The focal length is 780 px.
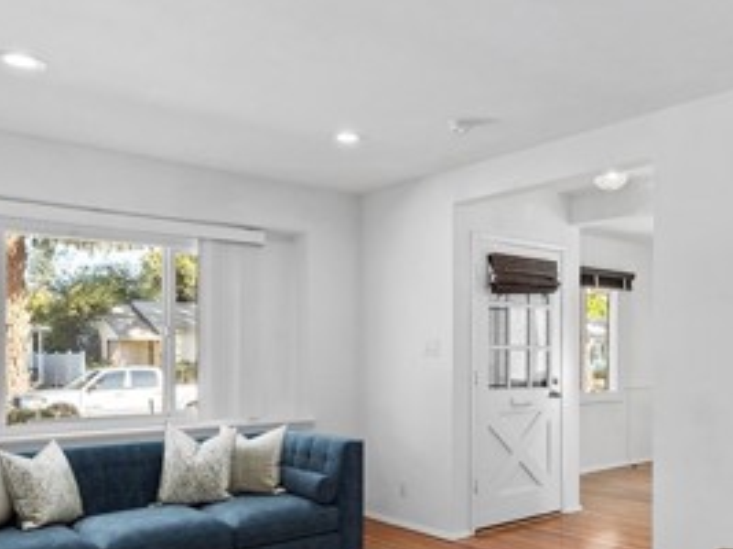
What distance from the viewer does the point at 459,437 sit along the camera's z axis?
515 centimetres

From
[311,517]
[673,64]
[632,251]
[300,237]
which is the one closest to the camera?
[673,64]

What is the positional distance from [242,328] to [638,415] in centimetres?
492

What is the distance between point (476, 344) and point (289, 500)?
1784 millimetres

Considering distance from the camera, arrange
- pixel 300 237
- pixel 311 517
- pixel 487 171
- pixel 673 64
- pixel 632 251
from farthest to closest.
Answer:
pixel 632 251
pixel 300 237
pixel 487 171
pixel 311 517
pixel 673 64

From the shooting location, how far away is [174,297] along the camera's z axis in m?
5.35

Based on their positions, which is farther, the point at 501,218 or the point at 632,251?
the point at 632,251

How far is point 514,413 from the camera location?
220 inches

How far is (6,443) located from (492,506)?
3060mm

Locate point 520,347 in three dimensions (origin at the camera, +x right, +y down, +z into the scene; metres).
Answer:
(1.17, 0.55, 5.69)

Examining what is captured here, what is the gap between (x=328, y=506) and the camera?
4.26m

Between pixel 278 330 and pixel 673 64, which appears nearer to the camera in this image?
pixel 673 64

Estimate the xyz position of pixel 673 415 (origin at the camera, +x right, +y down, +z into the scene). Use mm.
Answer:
(1534, 703, 3648)

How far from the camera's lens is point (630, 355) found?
8.39m

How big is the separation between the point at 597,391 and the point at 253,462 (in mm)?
4789

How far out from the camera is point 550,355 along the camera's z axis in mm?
5916

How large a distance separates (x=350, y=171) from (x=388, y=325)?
3.84ft

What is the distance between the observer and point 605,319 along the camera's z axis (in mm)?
8227

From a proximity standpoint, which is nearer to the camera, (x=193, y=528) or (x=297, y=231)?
(x=193, y=528)

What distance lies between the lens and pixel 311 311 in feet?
19.0

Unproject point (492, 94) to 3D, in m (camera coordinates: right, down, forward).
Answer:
(0.63, -0.85, 3.78)

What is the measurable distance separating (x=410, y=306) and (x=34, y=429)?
8.10 feet

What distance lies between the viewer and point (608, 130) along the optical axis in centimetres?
419
